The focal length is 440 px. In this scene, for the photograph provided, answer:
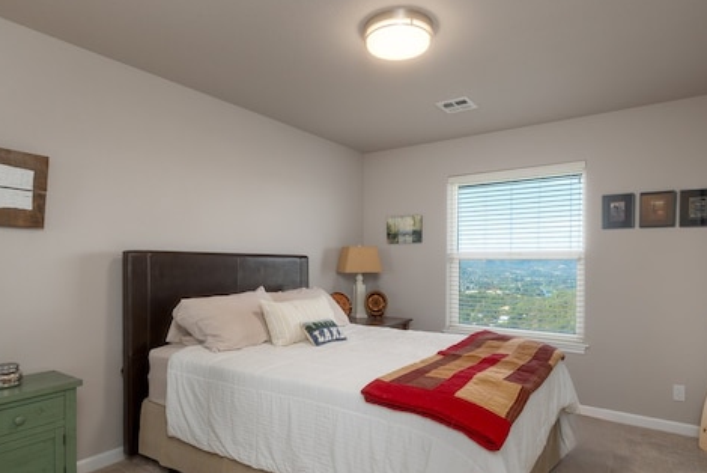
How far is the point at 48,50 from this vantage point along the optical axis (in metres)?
2.50

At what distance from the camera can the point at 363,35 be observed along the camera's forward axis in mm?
2434

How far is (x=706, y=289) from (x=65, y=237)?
4299 mm

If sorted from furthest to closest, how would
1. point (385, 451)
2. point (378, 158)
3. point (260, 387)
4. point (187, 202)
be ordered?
1. point (378, 158)
2. point (187, 202)
3. point (260, 387)
4. point (385, 451)

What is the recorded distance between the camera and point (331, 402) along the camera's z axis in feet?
5.98

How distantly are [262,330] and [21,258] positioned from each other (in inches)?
53.3

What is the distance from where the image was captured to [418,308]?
450 cm

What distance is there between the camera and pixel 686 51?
2601mm

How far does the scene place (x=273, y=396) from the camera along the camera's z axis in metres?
2.00

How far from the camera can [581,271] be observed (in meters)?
3.69

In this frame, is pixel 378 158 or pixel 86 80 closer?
pixel 86 80

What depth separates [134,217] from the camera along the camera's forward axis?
2.84m

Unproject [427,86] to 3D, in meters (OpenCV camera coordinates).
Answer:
(0.52, -1.04, 3.14)

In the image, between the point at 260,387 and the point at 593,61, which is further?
the point at 593,61

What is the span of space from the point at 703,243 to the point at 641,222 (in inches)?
16.3

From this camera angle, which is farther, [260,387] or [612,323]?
[612,323]

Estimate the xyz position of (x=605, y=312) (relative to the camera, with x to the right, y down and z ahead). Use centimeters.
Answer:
(206, 63, 353)

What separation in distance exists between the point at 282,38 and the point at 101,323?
1.99 m

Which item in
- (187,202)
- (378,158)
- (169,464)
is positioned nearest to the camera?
(169,464)

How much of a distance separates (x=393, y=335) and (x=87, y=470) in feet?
6.79

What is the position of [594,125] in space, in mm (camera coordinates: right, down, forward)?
(1978, -893, 3647)

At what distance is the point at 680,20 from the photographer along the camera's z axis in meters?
2.28

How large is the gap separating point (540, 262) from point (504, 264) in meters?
0.33
